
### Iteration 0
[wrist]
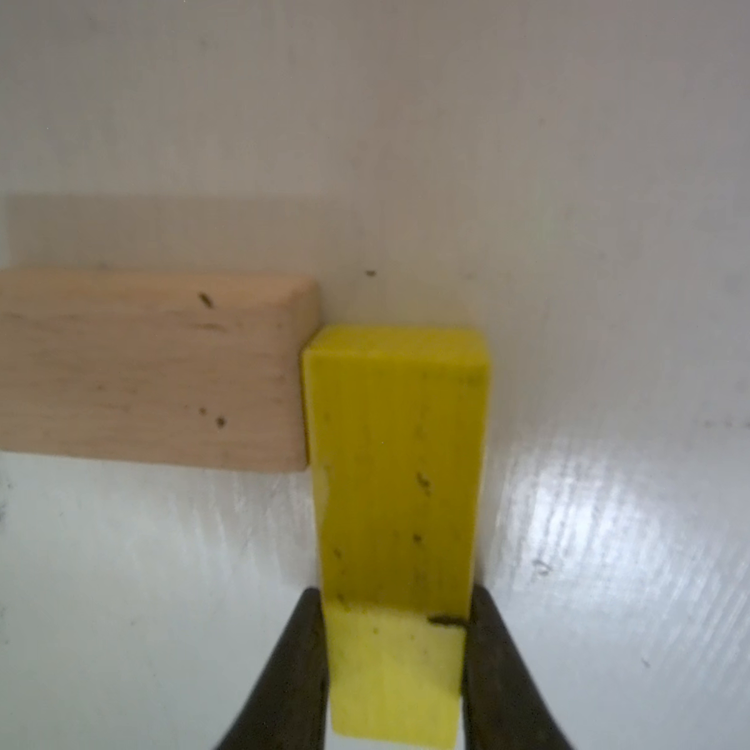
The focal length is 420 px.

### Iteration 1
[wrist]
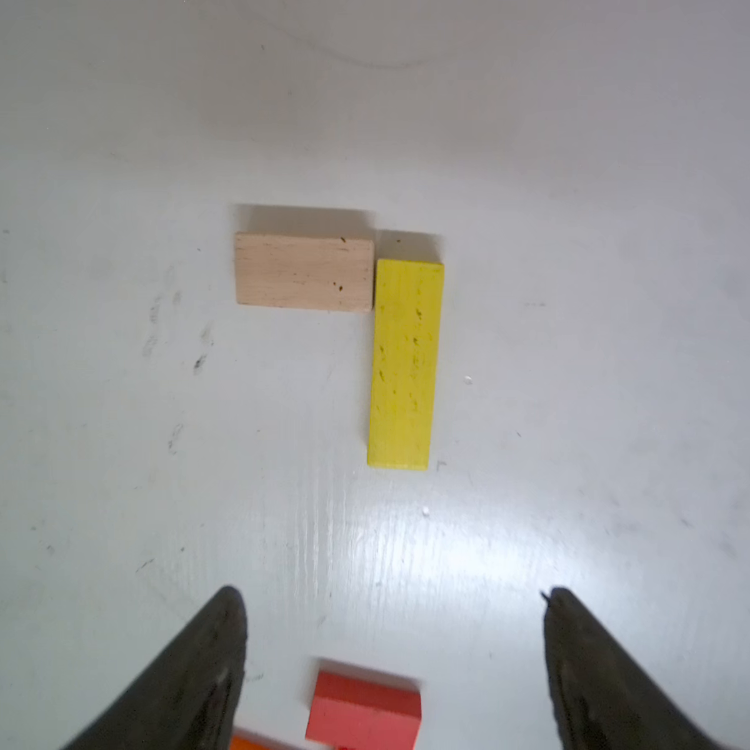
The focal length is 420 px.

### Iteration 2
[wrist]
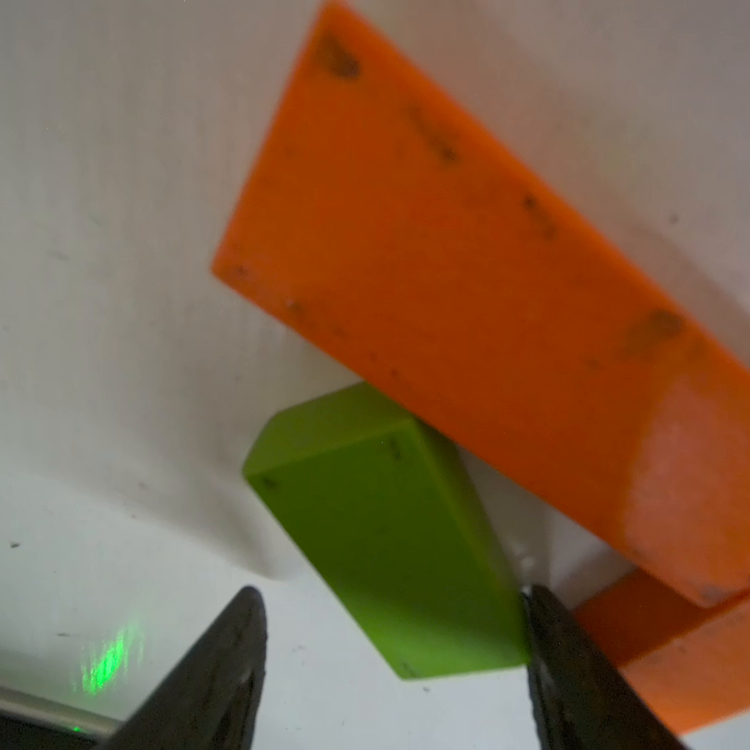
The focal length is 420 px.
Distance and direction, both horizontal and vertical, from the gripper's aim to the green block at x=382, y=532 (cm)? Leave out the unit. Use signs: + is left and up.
[0.2, 3.6]
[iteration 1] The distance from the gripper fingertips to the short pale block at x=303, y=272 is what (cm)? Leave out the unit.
12.8
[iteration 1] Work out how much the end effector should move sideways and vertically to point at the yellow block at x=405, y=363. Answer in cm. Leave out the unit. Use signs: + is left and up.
[-0.4, 0.8]
